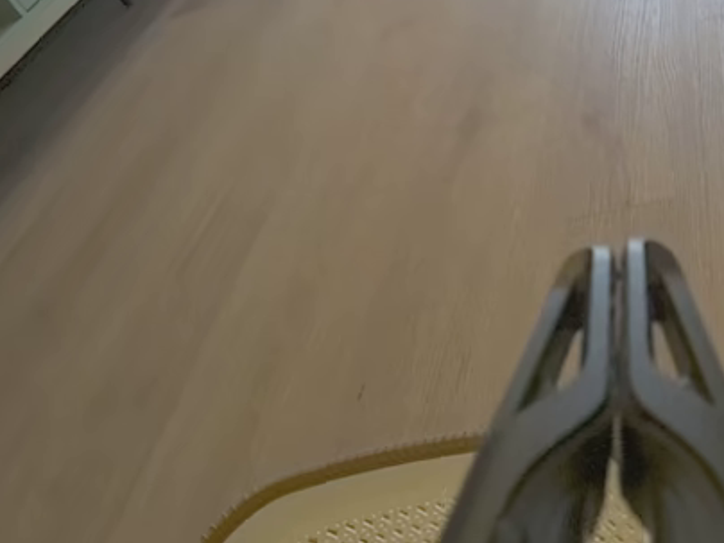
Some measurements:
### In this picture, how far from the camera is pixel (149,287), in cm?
about 119 centimetres

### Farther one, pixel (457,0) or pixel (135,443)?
pixel (457,0)

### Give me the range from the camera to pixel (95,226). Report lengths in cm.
about 139 centimetres

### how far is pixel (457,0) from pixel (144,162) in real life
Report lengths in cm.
about 53 centimetres

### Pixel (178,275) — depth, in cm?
about 118 centimetres

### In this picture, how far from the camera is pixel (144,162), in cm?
about 148 centimetres

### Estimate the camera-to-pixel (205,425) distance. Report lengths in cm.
about 95 centimetres

